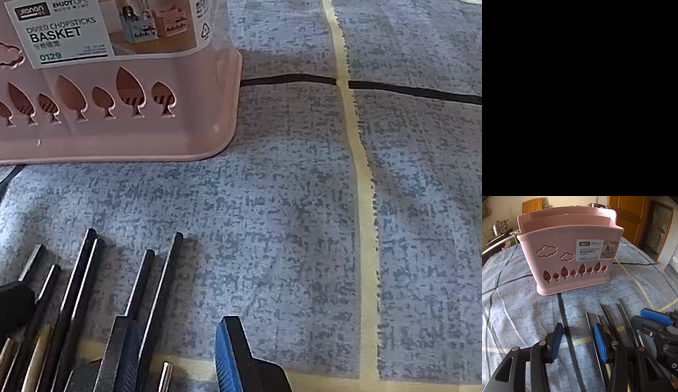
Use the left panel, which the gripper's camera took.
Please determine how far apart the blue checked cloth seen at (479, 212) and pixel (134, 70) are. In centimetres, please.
About 15.4 cm.

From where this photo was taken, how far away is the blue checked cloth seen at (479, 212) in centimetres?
About 15.6 cm.

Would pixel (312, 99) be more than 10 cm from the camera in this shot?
Yes.

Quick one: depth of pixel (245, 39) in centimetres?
About 24.8 cm.

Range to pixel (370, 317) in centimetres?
About 13.3 cm.

